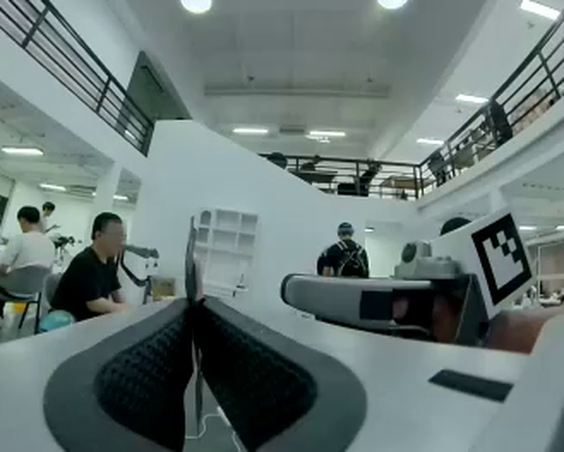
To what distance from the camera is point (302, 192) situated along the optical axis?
4.58 meters

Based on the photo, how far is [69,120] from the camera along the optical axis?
7.674 ft

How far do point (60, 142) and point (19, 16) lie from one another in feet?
8.16

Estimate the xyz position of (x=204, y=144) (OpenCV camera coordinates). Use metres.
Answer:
(-1.409, -1.533, 4.583)

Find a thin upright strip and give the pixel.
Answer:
[191,252]

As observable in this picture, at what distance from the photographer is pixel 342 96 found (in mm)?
7134

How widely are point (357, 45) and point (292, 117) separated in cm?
331.9

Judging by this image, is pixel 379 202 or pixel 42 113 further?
pixel 379 202

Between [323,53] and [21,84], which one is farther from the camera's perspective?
[323,53]

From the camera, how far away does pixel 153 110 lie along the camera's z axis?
6.36 metres

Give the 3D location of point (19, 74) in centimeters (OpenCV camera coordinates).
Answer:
(-257.4, -149.0, 142.9)

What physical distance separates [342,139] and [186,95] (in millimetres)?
5737

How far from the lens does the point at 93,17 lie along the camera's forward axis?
2.44 m

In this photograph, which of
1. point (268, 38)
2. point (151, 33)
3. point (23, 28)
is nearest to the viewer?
point (23, 28)

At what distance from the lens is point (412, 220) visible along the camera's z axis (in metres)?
6.07

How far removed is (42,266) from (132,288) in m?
1.66

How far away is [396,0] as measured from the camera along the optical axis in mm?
3263

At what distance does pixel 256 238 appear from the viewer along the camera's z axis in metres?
4.30
